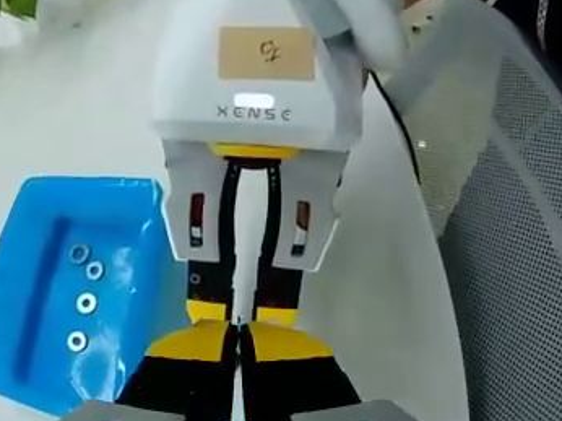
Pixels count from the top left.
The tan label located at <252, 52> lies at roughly 0.09 metres from the camera.
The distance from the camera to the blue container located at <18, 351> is 0.19 metres.
